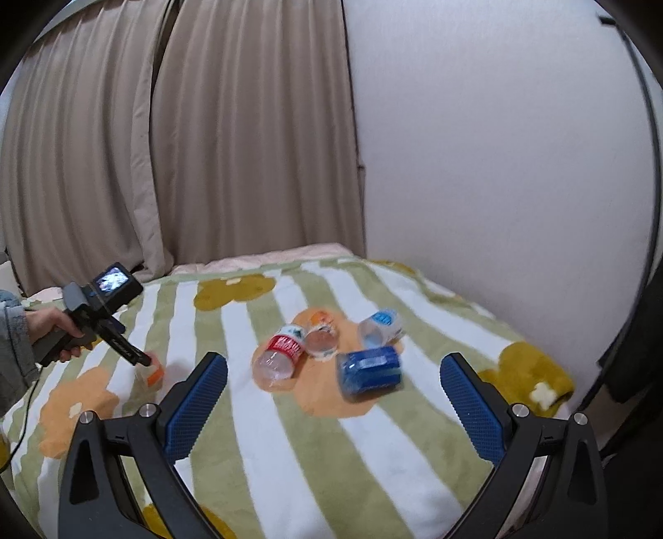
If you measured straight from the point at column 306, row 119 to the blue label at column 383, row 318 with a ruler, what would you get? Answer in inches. approx. 40.5in
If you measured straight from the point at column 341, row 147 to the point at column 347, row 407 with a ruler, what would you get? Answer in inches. approx. 44.4in
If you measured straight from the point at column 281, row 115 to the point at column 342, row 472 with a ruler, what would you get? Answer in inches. approx. 49.3in
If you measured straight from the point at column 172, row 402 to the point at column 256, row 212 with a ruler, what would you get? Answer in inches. approx. 45.2in
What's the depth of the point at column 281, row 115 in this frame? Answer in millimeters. approx. 970mm
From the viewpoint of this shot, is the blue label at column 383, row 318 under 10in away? no
